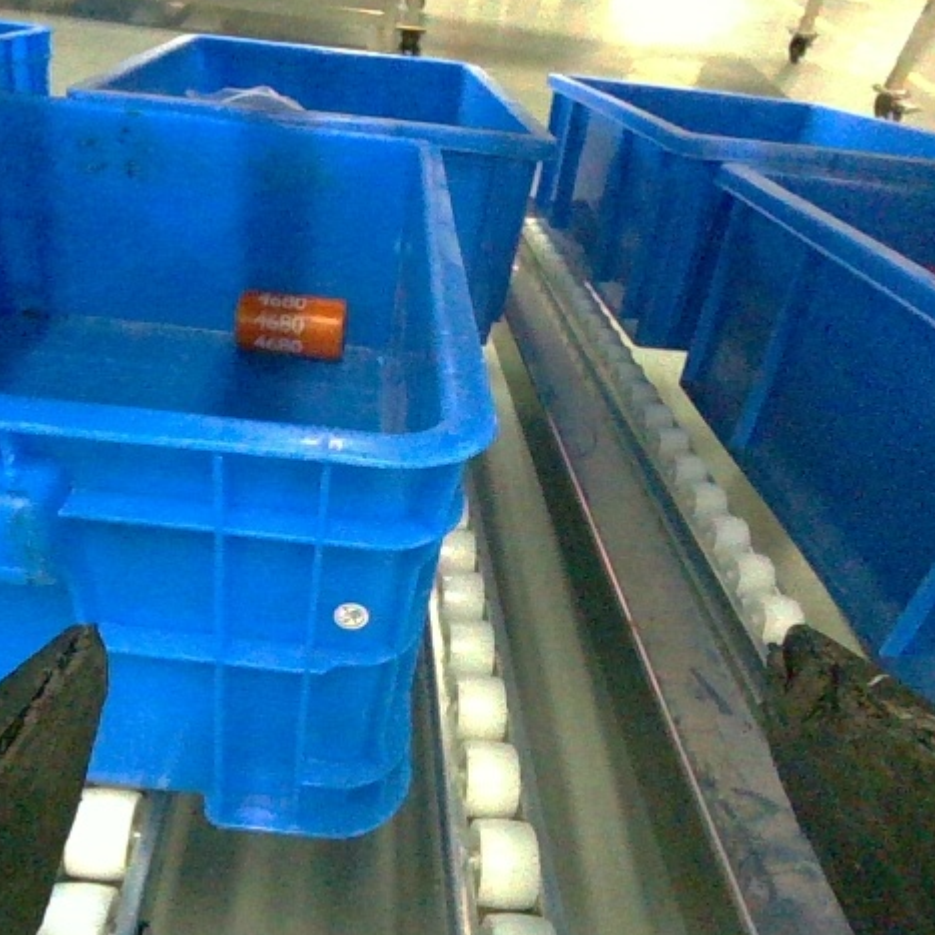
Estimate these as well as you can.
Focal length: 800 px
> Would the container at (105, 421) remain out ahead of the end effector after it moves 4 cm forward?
Yep.
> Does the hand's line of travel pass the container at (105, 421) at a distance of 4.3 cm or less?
Nope.
